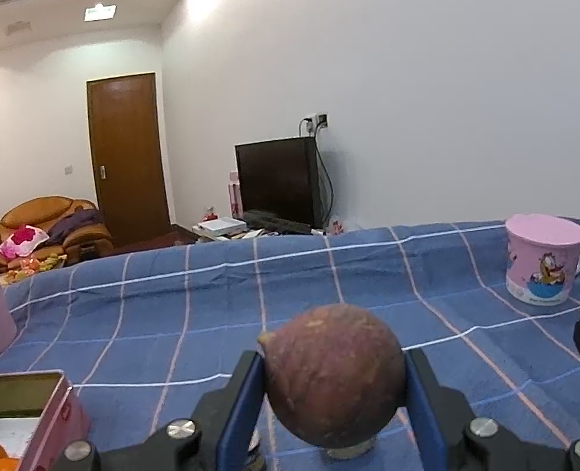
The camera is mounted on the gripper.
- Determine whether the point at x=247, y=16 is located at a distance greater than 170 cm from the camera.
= Yes.
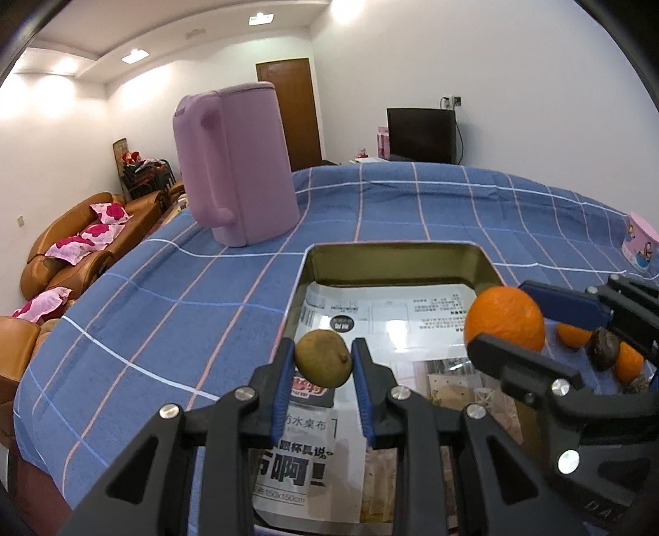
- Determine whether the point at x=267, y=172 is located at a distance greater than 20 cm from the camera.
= Yes.
